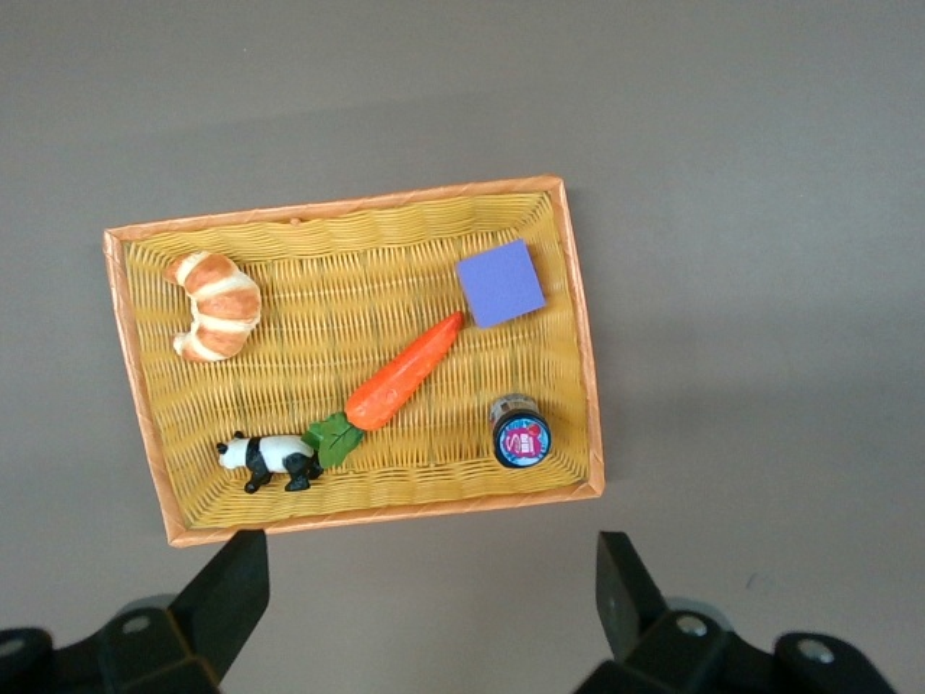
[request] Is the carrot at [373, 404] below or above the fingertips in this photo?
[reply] Above.
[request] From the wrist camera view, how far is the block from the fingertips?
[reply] 33.6 centimetres.
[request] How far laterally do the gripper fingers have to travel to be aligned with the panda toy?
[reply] 17.7 centimetres left.
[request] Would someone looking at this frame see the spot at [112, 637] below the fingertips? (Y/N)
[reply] Y.
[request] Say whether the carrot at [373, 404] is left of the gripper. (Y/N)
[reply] Y.
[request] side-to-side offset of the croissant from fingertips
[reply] 20.2 centimetres left.
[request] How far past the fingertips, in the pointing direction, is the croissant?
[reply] 33.0 centimetres.
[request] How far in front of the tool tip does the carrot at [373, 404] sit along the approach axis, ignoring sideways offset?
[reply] 33.7 centimetres.
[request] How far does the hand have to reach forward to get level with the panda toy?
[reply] 34.9 centimetres.
